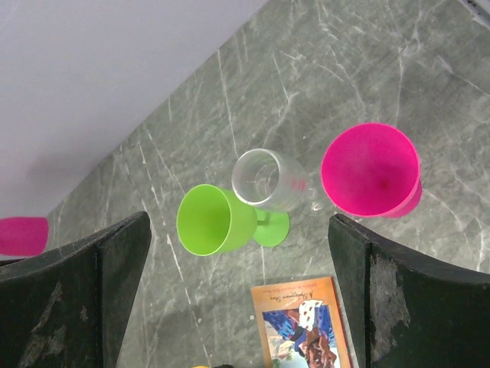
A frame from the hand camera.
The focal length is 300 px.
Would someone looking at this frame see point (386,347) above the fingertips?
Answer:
no
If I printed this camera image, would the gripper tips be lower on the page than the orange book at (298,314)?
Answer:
no
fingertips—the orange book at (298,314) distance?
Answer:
34.4 cm
